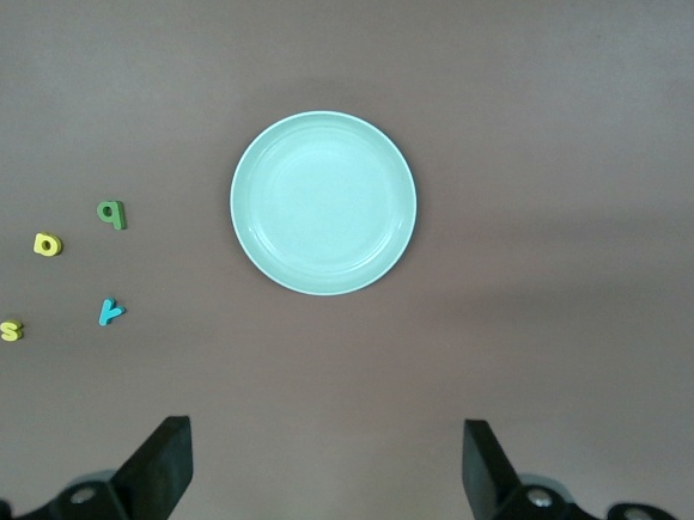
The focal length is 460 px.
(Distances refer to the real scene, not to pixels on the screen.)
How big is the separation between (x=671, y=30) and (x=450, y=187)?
274 mm

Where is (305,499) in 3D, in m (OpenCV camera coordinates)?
(-0.056, 0.324, 0.625)

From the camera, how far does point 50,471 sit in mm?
624

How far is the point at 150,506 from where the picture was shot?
12.2 cm

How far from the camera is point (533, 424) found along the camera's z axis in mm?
585

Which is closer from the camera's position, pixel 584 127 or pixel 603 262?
pixel 584 127

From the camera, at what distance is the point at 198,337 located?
1.860ft

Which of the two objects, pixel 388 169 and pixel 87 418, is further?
pixel 87 418

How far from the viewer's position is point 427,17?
46.7cm

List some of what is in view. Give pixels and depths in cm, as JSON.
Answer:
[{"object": "green plate", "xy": [323, 203], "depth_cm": 51.6}]

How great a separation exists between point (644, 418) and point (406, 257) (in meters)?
0.38

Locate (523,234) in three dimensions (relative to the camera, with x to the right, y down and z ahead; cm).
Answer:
(20.2, -2.9, 52.2)

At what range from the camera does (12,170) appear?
0.52 metres

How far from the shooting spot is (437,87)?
19.06 inches

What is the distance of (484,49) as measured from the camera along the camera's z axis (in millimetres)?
473

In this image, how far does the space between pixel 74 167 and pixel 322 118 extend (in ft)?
0.92

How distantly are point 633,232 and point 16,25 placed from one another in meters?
0.70

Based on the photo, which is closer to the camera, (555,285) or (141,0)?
(141,0)
